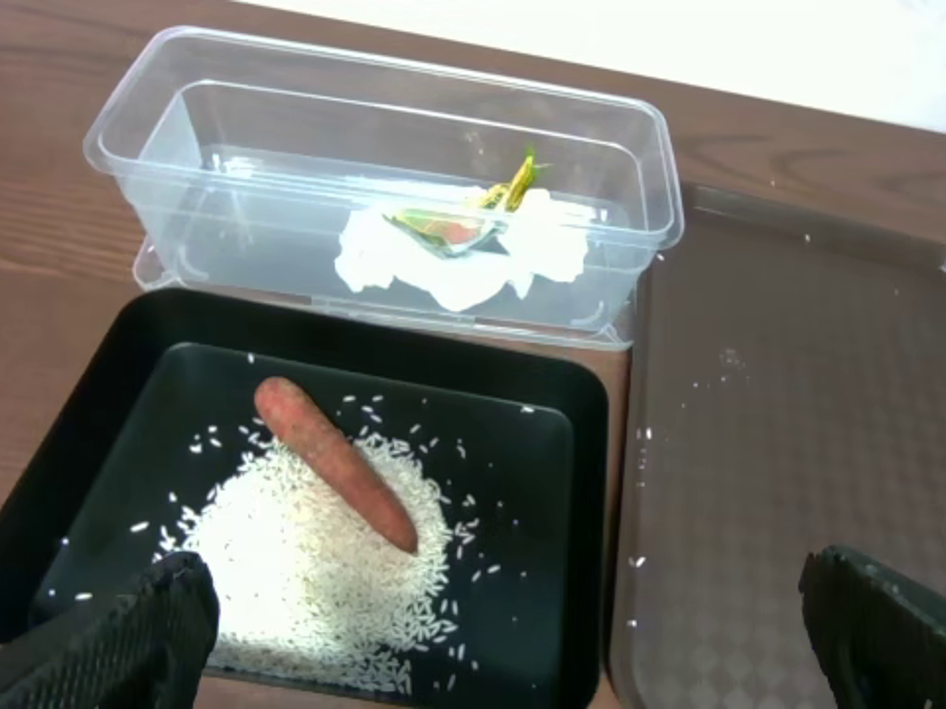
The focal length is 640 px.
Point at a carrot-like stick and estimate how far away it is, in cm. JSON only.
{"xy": [296, 422], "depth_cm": 33.4}
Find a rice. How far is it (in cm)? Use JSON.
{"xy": [314, 578], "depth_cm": 31.7}
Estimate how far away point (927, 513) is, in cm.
39.4
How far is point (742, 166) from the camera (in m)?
0.573
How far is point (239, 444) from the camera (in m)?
0.351
